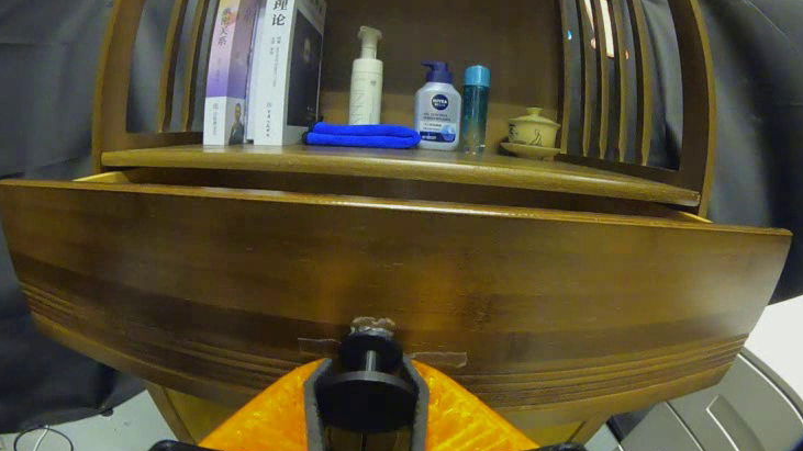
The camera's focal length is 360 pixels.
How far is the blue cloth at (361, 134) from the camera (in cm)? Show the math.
Real span ≈ 13.5 cm
Opposite edges: (308, 133), (419, 137)
Span in pixels = √((419 - 308)² + (137 - 133)²) = 111 px
Distance from the camera = focal length × real span / span in pixels = 360 × 13.5 / 111 = 43.8 cm
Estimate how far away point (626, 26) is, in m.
0.309
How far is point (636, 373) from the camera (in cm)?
15.2
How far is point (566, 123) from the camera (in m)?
0.515
